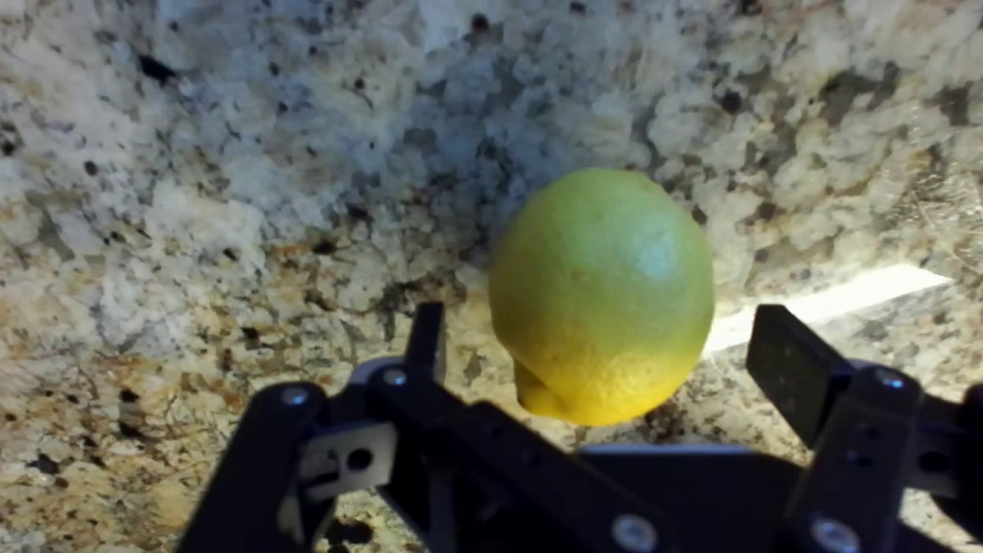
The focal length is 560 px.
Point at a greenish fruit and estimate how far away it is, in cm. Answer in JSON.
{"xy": [603, 287], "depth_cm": 13.0}
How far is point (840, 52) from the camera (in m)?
0.16
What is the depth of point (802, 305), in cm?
19.2
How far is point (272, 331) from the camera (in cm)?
20.3
